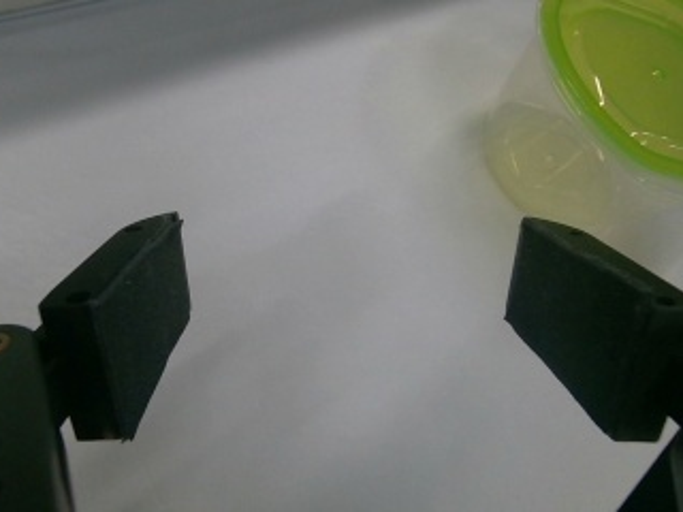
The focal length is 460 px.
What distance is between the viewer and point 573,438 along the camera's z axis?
0.18 meters

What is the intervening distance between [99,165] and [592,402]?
16.1cm

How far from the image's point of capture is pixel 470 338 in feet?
0.59

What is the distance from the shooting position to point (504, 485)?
0.522 ft

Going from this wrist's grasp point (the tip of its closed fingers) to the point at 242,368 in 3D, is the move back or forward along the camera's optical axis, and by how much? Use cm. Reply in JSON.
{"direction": "forward", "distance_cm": 3.9}

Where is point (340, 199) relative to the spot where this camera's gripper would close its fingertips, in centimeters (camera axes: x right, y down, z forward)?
(0.0, -1.8, 7.8)

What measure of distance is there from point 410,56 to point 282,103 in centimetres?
8.0

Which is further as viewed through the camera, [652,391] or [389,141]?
[389,141]

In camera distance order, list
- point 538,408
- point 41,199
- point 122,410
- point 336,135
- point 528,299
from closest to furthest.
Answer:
point 122,410 → point 528,299 → point 41,199 → point 538,408 → point 336,135

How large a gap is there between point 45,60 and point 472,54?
20.3 centimetres

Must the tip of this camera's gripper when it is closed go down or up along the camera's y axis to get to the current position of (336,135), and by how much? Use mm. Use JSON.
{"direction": "up", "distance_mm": 47}

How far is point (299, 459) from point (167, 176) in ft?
0.35

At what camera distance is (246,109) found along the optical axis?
18.9 centimetres

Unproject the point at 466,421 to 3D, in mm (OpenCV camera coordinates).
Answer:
(44, 58, 165)

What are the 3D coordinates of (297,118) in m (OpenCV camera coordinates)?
(-0.019, -0.059, 0.196)

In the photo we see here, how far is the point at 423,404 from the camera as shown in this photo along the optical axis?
162mm

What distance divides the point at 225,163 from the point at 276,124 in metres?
0.03

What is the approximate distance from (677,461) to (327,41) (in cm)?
20.8

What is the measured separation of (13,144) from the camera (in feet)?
0.50

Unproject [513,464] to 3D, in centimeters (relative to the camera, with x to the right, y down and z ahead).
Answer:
(6.0, 7.2, 16.3)

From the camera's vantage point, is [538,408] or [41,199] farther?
[538,408]

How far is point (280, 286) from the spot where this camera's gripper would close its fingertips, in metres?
0.06

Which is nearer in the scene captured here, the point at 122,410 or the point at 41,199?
the point at 122,410

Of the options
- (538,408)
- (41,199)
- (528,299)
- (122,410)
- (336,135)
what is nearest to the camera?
(122,410)

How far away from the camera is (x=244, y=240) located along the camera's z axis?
0.543 ft

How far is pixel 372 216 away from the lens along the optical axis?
0.19 m

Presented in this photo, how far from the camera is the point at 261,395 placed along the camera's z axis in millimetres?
145
